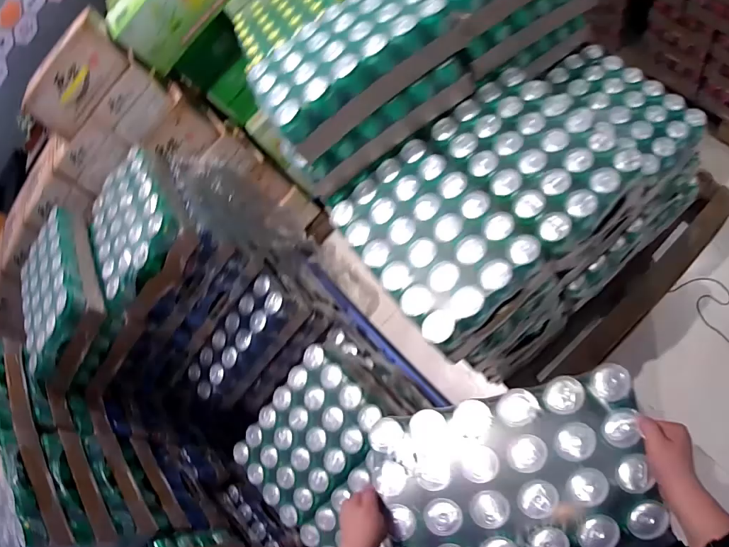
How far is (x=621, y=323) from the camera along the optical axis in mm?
1177

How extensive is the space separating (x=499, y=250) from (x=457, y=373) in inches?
33.52

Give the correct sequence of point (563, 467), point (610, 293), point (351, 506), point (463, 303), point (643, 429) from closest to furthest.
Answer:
point (643, 429) → point (563, 467) → point (351, 506) → point (463, 303) → point (610, 293)

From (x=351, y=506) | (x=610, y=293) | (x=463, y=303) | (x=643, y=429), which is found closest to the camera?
(x=643, y=429)

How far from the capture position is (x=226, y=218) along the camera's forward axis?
1177 mm

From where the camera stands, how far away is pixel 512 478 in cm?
51.6

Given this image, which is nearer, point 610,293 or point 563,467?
point 563,467

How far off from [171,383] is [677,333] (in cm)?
157.3

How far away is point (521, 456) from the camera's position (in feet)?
1.705

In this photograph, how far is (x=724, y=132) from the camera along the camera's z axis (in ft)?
3.861

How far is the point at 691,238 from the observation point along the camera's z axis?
1.149m

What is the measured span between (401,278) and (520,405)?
0.335 metres

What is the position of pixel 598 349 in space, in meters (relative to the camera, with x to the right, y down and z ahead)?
(0.708, 0.243, 1.191)

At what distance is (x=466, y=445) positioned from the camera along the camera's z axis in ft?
1.822

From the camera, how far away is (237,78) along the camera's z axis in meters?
1.313

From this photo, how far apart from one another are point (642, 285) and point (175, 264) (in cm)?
133.1

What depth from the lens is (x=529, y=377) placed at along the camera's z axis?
4.004 feet

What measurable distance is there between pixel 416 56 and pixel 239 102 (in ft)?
2.932

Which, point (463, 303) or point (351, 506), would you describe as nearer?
point (351, 506)

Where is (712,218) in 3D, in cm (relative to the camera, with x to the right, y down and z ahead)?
(117.0, -19.3, 113.8)

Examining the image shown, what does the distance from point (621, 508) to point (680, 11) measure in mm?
1504

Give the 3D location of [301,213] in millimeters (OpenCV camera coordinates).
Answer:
(-241, -219, 1615)

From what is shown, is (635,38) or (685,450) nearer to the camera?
(685,450)
